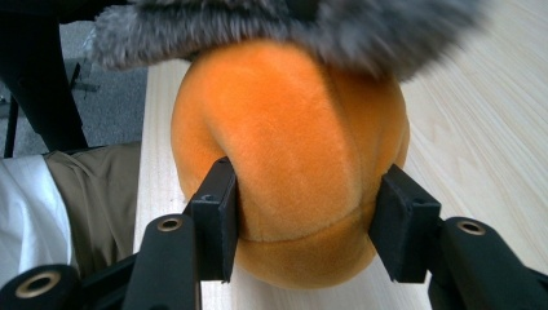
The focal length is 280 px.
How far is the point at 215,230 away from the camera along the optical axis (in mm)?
71

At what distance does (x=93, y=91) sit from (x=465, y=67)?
128.4 cm

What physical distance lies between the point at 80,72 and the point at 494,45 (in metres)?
1.42

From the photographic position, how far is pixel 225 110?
79 mm

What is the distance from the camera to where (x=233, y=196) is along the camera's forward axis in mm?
80

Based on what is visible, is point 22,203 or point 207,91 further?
point 22,203

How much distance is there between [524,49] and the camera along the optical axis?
329 mm

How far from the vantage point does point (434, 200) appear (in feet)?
0.24

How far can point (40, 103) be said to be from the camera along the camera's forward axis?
378 millimetres

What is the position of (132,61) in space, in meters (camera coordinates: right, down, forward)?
(-0.054, -0.036, 0.106)

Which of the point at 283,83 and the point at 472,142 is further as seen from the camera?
the point at 472,142

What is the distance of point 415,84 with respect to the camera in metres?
0.28

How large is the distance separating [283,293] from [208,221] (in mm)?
115

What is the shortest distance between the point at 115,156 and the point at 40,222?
0.308ft

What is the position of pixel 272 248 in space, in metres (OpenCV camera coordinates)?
(-0.001, 0.028, 0.085)

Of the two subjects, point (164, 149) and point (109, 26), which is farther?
point (164, 149)

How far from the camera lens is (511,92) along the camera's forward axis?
0.928 feet

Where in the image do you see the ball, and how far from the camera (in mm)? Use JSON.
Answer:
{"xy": [291, 160], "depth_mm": 76}
